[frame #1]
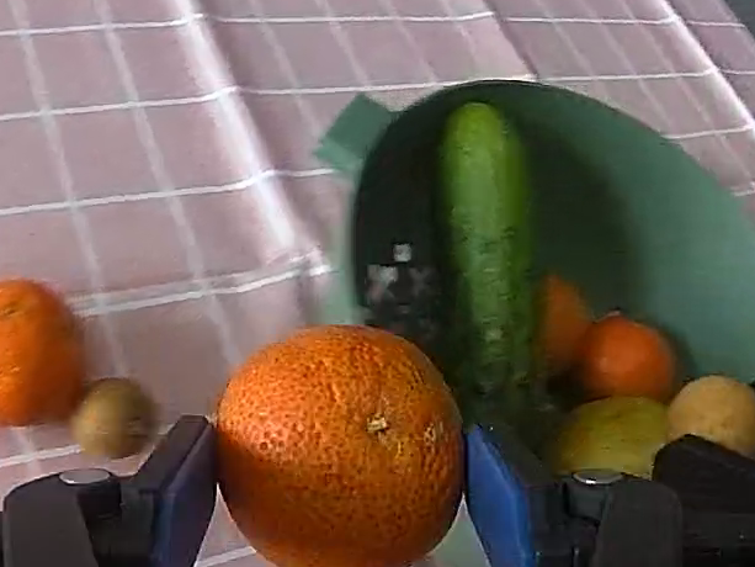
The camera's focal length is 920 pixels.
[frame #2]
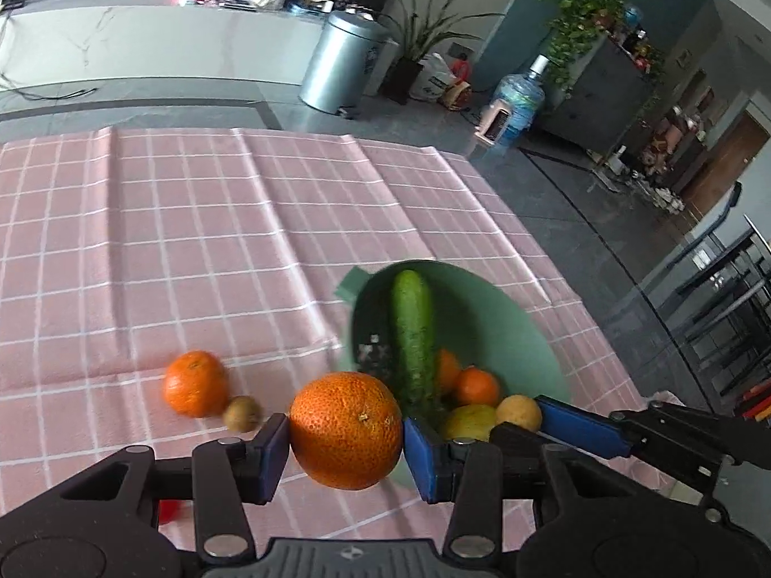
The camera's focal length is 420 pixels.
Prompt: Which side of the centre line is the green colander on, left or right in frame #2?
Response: right

